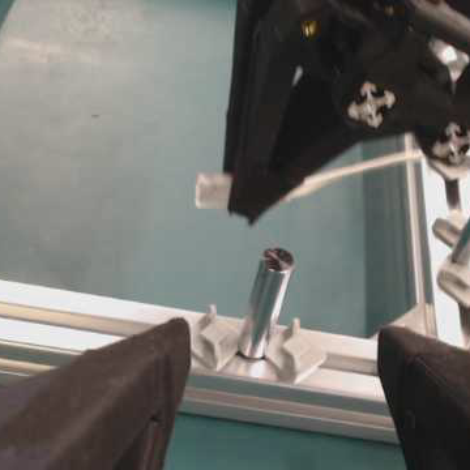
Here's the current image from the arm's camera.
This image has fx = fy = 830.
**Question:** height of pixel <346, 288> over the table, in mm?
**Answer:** 0 mm

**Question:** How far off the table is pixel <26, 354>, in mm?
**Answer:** 25 mm

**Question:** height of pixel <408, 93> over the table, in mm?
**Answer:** 164 mm

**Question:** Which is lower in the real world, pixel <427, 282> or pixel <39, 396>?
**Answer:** pixel <427, 282>

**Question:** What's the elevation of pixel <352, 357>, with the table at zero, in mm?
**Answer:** 29 mm

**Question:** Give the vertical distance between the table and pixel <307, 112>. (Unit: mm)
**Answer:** 142 mm

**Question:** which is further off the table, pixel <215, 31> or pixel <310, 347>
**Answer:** pixel <310, 347>

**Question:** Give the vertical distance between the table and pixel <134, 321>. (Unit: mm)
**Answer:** 29 mm

